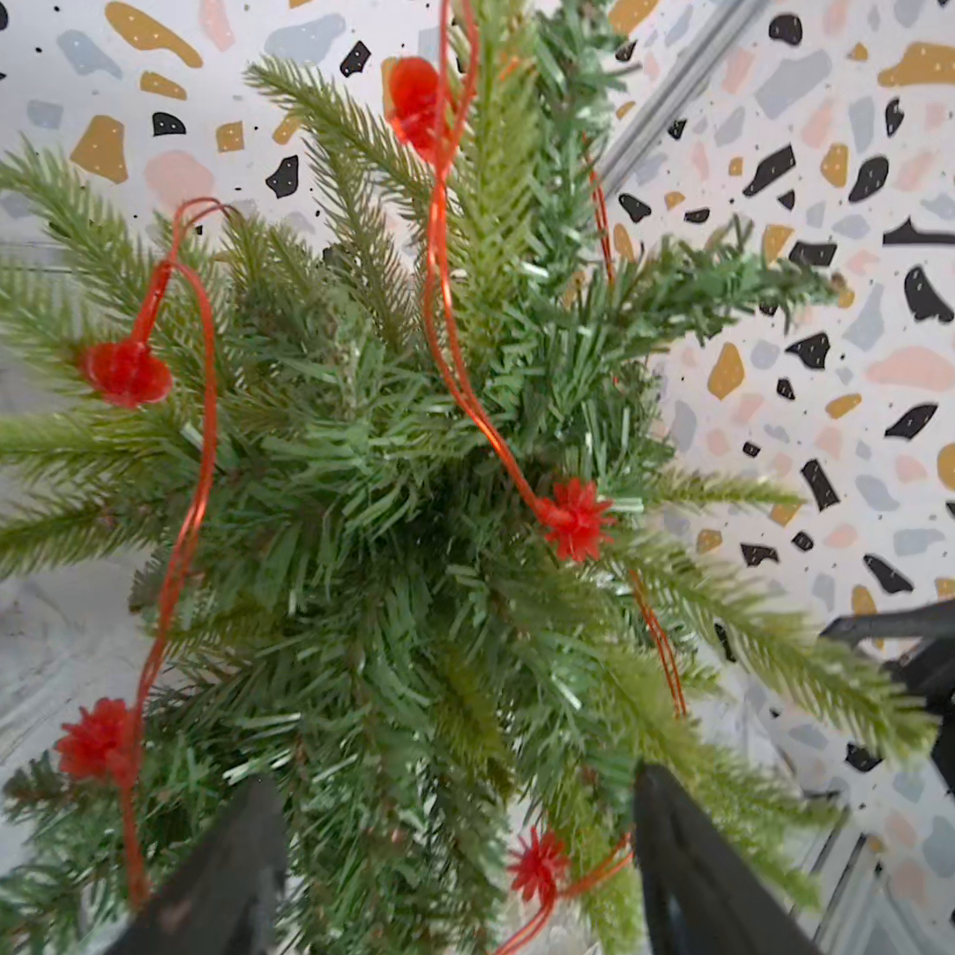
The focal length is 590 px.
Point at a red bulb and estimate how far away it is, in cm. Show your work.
Position in the image: (123, 369)
Opposite edges: (100, 394), (150, 353)
Apparent span = √((150 − 100)² + (394 − 353)²) = 65 px
Actual span ≈ 1.5 cm
Depth = focal length × actual span / apparent span = 590 × 1.5 / 65 = 13.6 cm
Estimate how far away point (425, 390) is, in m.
0.154
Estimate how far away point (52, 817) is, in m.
0.165
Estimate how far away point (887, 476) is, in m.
0.617
